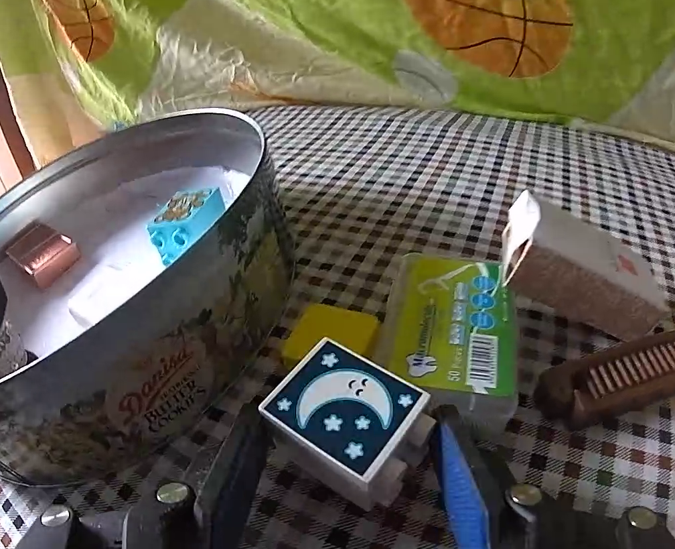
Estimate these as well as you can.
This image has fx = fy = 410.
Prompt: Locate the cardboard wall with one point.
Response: no cardboard wall in view

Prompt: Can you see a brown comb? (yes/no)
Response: yes

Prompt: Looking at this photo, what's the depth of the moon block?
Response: 0.105 m

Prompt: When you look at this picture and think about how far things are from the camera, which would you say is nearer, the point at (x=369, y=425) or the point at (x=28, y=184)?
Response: the point at (x=369, y=425)

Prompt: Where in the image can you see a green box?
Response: (x=453, y=332)

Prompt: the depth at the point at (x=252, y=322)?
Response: 0.170 m

